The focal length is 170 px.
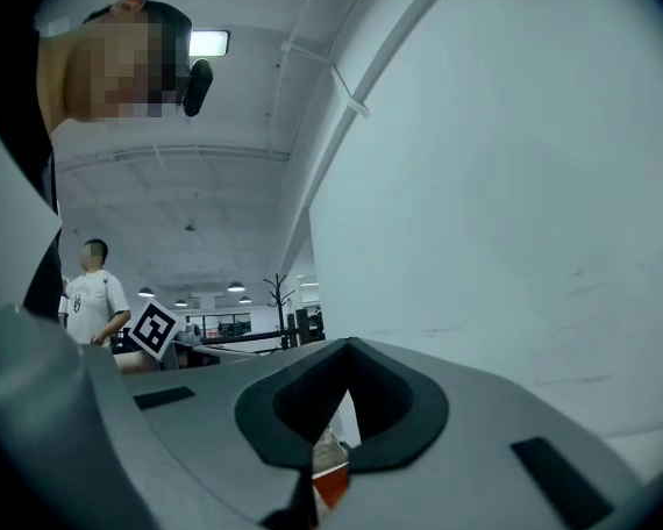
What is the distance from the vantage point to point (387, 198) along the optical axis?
607 millimetres

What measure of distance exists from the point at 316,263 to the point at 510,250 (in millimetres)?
1297

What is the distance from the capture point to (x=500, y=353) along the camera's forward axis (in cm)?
26.4

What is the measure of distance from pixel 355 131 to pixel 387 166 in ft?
1.334

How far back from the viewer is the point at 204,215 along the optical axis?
3.298 m

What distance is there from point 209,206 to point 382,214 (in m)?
3.765

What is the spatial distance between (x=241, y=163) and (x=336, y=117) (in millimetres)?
2250

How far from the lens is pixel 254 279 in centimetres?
596.9

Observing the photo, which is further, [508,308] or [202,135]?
[202,135]

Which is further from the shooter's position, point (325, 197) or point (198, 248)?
point (198, 248)

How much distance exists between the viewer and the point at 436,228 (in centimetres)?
42.4

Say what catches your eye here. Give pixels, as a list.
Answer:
- person (92, 295)

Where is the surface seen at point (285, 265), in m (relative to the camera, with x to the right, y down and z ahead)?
(-0.854, 0.015, 3.226)

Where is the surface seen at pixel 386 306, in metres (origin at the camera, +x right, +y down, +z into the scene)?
(0.211, 0.162, 0.648)

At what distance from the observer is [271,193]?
3171 mm

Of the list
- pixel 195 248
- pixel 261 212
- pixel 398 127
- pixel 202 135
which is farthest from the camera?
pixel 195 248

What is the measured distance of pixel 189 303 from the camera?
18.636 ft

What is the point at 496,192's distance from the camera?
0.264 metres
